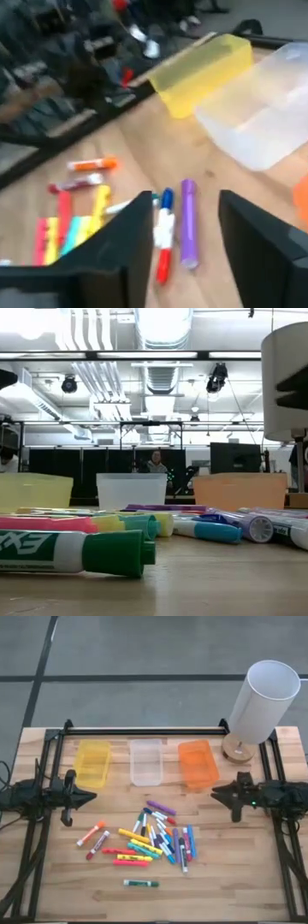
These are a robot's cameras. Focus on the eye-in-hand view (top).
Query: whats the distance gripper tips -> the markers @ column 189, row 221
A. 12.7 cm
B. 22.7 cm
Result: B. 22.7 cm
